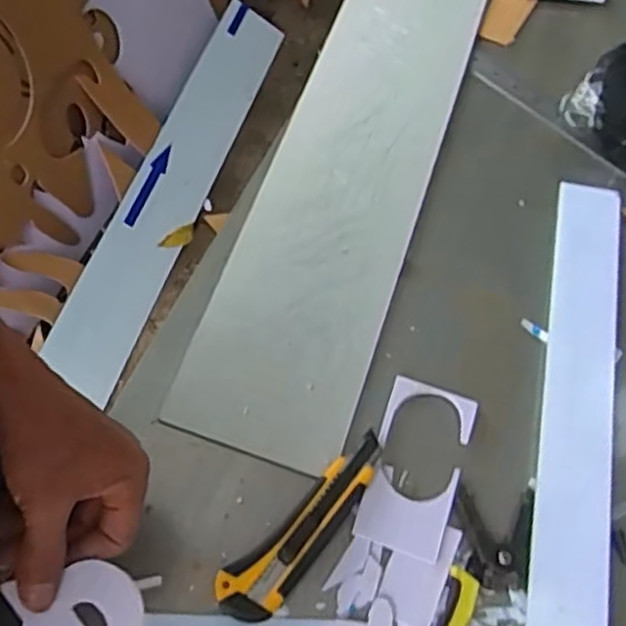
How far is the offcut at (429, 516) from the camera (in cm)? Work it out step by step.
Endpoints: (438, 387), (392, 551)
Real size: about 12.4 cm
Apparent size = sqrt((438 - 392)^2 + (551 - 387)^2) = 170 px
Focal length: about 730 px
Depth = focal length * real size / apparent size = 730 * 12.4 / 170 = 53.2 cm
